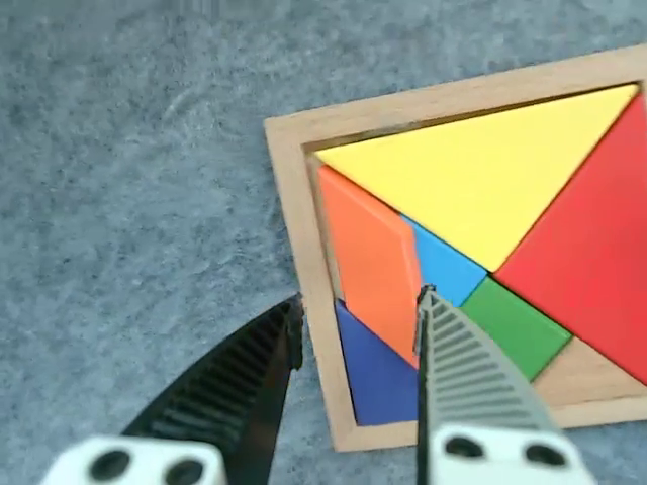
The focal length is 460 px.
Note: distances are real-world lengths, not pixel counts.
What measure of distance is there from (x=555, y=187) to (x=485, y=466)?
0.098 metres

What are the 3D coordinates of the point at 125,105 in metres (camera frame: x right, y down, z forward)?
(-0.066, -0.046, 0.154)

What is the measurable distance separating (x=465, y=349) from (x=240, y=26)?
0.387ft

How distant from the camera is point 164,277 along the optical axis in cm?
16.6

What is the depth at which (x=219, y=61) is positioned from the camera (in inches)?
5.85

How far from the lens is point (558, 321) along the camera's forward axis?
0.150 m

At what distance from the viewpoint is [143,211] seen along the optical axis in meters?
0.161

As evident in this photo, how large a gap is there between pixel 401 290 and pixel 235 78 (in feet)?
0.290

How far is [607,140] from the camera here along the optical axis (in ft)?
0.448

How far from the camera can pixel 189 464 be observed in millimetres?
73

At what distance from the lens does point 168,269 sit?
0.166 meters

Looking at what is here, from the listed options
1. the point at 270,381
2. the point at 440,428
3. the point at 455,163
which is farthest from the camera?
the point at 455,163

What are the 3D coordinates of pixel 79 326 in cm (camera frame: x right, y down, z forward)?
(-9.2, 3.2, 17.3)

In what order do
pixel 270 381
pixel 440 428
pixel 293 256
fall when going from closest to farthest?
pixel 440 428 → pixel 270 381 → pixel 293 256

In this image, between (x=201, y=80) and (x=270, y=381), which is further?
(x=201, y=80)

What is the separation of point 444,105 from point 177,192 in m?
0.093

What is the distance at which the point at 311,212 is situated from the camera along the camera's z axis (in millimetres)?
148

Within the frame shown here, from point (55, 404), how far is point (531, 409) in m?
0.178

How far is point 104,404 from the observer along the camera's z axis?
180 millimetres

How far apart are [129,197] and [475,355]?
12.5cm

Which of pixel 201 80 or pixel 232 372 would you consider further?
pixel 201 80

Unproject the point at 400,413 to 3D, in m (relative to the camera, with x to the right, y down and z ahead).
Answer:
(0.027, 0.060, 0.162)

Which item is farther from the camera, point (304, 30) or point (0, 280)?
point (0, 280)
